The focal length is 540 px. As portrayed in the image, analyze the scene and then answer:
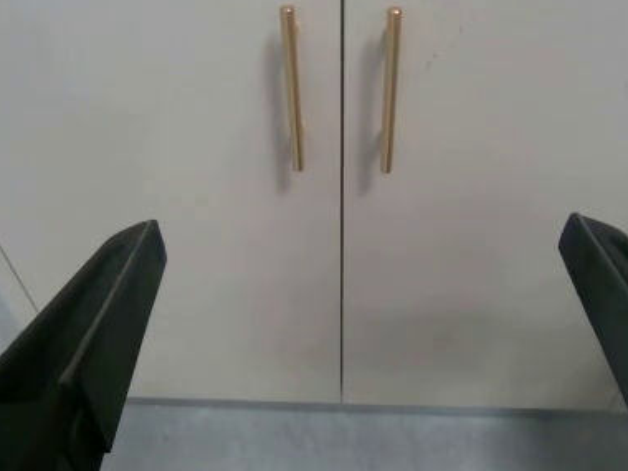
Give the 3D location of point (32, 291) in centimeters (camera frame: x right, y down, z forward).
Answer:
(-33.3, 6.7, 63.2)

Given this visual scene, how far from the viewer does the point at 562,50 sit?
0.411 metres

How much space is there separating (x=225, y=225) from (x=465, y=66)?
272mm

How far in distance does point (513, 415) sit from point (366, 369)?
0.308 metres

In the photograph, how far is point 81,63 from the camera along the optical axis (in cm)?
43.7

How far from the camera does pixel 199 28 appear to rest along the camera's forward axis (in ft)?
1.354

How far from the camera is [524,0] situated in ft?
1.268

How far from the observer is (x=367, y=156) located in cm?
48.6

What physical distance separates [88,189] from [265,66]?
0.222 metres

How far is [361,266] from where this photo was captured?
58.1cm

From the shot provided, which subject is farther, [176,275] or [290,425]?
[290,425]

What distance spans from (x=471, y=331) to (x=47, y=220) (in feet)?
1.622

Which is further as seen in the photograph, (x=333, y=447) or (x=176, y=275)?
(x=333, y=447)

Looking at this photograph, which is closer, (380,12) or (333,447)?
(380,12)

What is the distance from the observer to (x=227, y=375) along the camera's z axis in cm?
72.8

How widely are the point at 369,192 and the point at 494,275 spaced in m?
0.181

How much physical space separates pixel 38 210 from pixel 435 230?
1.320 ft

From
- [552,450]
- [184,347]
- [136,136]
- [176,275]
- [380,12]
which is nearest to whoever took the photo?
[380,12]

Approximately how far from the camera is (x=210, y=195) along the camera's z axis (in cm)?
52.4

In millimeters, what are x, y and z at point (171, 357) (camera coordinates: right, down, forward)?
(-190, 162, 704)

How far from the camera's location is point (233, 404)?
33.91 inches

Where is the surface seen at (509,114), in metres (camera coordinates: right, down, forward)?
(0.164, -0.101, 0.451)

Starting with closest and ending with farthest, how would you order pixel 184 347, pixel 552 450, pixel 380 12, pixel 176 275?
pixel 380 12, pixel 176 275, pixel 184 347, pixel 552 450
